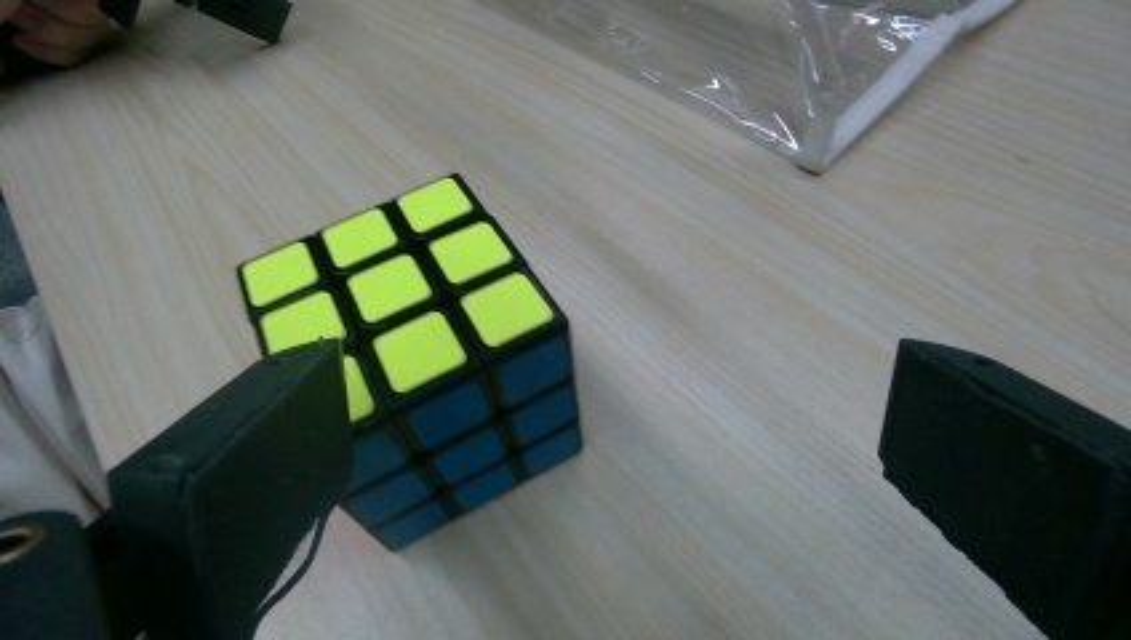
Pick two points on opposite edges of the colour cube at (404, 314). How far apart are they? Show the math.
Physical size ≈ 7.5 cm
Endpoints: (354, 216), (496, 494)
Size in pixels = √((496 - 354)² + (494 - 216)²) = 312 px
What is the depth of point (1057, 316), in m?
0.170
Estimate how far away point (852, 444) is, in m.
0.152
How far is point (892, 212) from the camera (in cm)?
20.1
